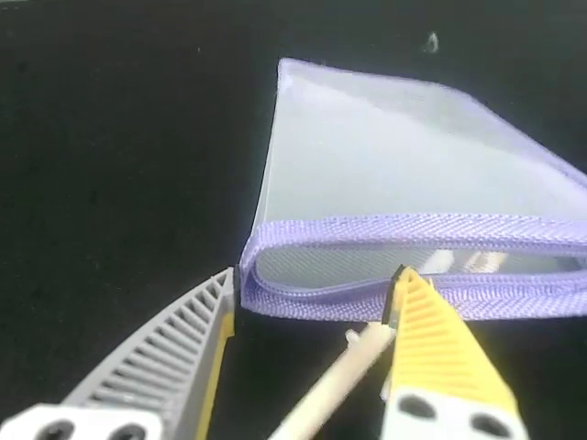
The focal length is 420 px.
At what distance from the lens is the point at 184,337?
0.10 meters

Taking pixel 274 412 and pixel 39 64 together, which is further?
pixel 39 64

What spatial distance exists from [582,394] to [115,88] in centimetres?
33.7

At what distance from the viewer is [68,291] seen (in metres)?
0.22

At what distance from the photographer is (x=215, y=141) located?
28.4 cm

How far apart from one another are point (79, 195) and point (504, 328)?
0.25 m

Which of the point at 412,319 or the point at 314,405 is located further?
the point at 314,405

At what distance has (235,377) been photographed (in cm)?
19.9

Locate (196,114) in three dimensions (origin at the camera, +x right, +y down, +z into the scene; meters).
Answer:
(-0.061, -0.071, 0.295)

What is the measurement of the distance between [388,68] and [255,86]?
0.11 m

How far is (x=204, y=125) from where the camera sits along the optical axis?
291mm

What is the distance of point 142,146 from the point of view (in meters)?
0.28

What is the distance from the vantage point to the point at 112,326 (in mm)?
209

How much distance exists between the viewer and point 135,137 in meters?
0.28

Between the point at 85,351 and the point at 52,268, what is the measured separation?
5.3 cm

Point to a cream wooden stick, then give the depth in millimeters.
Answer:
(330, 390), 186 millimeters

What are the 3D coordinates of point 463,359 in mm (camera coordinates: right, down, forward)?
(39, 32, 92)

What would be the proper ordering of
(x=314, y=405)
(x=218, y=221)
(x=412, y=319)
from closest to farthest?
(x=412, y=319) < (x=314, y=405) < (x=218, y=221)
